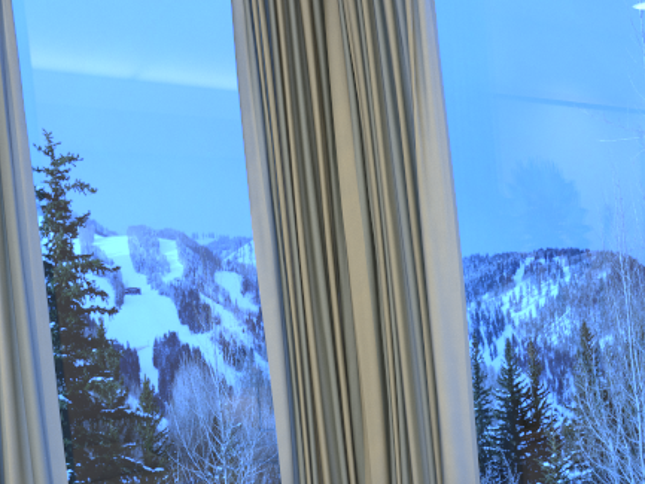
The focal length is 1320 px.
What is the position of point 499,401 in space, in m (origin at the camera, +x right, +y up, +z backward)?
(0.44, -0.40, -3.28)

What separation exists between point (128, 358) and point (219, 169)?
22.3 inches

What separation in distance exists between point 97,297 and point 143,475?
0.50 meters

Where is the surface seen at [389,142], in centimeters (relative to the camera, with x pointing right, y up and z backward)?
(17, 25, -338)

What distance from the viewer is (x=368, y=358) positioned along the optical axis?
3376 mm

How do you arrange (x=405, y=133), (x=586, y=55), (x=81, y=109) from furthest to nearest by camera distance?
(x=81, y=109) → (x=405, y=133) → (x=586, y=55)

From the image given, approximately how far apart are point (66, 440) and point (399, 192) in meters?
1.11

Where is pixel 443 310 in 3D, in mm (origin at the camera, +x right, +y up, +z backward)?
(296, -169, -3240)

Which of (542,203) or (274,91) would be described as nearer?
(542,203)

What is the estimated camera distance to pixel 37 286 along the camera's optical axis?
343cm

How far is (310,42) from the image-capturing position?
11.4ft

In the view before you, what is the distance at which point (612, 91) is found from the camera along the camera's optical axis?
3062mm

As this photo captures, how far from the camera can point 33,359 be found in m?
3.37

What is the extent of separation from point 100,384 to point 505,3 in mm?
1440

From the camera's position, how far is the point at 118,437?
3515 mm

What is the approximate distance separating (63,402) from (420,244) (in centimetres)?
105

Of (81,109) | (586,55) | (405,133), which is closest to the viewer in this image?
(586,55)

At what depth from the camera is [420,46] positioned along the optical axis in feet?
10.8

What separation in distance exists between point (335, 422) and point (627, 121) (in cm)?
107

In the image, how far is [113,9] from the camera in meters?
3.59

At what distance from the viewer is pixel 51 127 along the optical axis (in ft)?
11.7

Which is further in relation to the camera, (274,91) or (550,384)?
(274,91)
